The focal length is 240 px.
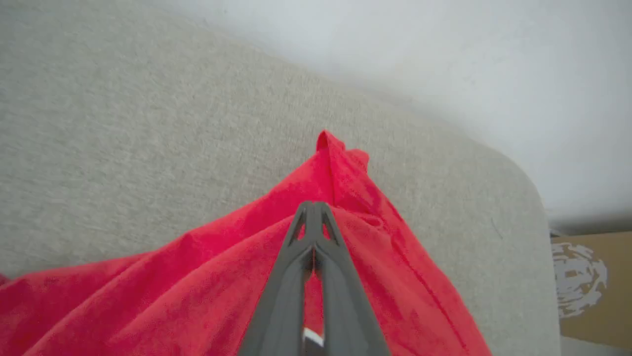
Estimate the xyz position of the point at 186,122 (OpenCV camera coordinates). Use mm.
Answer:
(-89, -38, 170)

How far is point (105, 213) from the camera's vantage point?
13.3cm

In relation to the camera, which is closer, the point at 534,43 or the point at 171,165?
the point at 171,165

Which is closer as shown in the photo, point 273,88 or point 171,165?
point 171,165

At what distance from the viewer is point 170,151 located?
15.8 cm

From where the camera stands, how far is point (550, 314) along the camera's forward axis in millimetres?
245

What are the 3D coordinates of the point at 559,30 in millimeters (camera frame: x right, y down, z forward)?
(237, -140, 220)

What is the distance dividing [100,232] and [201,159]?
0.067m

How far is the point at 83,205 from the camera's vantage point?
131 mm

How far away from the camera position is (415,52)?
28.3cm

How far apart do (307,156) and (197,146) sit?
0.079m

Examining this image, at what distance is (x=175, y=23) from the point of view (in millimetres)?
206

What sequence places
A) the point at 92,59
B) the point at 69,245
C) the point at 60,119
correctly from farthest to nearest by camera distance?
the point at 92,59, the point at 60,119, the point at 69,245

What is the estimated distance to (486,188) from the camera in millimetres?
264

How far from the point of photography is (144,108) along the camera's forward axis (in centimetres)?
16.4

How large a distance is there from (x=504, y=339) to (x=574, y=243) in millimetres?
582

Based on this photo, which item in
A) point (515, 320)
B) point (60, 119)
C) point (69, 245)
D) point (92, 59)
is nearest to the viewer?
point (69, 245)

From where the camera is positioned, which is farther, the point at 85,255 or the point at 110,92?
the point at 110,92

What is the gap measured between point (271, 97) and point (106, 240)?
148 mm

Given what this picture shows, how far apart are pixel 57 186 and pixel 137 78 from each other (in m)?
0.088

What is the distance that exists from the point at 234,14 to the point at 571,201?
71.8 cm

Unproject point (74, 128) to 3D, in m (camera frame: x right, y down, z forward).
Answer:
(-0.146, -0.029, 0.144)

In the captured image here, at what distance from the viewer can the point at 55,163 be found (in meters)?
0.133
